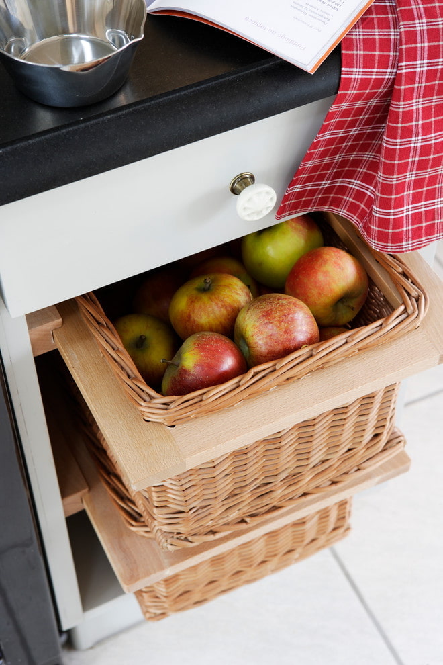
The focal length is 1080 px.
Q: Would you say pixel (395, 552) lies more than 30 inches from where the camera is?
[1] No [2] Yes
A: [2]
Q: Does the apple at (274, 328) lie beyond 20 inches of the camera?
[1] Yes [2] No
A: [1]
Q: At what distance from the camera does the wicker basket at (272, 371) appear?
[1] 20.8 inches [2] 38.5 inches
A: [2]
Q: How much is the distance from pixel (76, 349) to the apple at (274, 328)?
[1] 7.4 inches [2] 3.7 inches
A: [1]
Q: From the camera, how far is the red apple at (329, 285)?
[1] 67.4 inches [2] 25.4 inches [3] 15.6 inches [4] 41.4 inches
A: [4]
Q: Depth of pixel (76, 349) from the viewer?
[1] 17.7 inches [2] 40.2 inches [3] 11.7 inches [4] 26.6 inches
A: [2]
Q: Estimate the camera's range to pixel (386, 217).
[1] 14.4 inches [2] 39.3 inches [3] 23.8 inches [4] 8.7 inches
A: [2]
